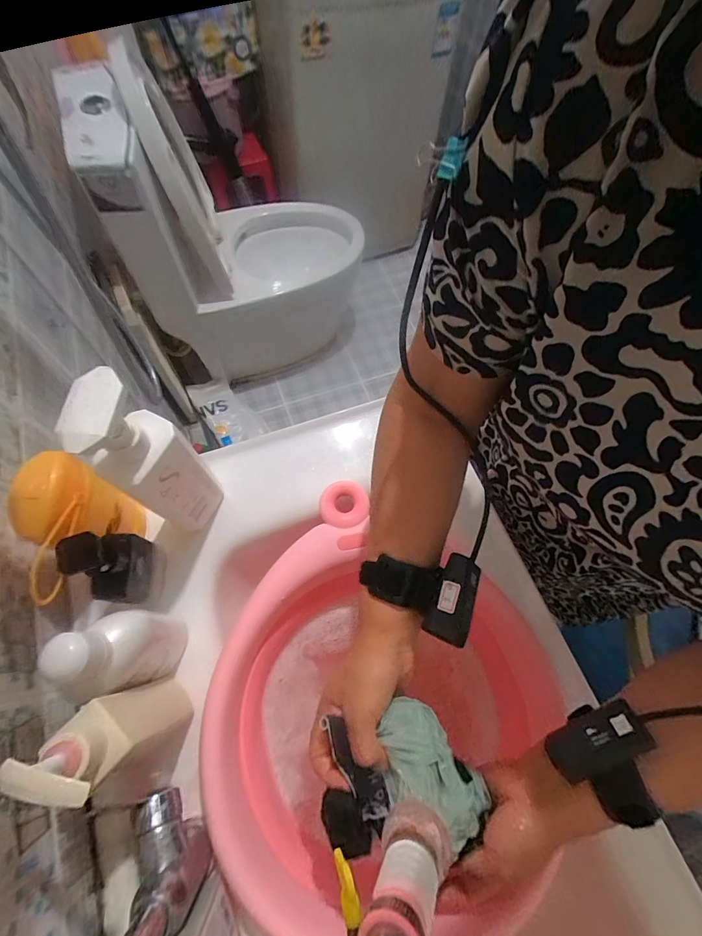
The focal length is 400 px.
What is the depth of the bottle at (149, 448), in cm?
38.3
